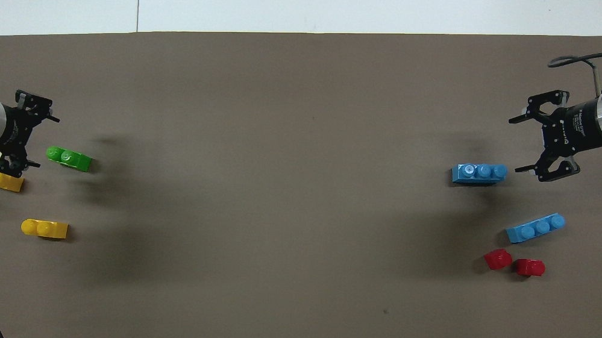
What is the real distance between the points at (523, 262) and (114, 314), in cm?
82.2
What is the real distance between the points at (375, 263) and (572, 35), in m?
0.667
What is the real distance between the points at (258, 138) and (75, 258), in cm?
44.8
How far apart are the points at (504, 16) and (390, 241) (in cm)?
56.0
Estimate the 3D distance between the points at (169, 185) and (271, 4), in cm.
45.9
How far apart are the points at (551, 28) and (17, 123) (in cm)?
105.6
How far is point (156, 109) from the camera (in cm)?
88.3
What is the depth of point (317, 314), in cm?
83.7
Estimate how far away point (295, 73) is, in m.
0.892
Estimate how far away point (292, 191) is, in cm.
86.4
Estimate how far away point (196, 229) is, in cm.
85.6
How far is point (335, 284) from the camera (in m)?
0.842
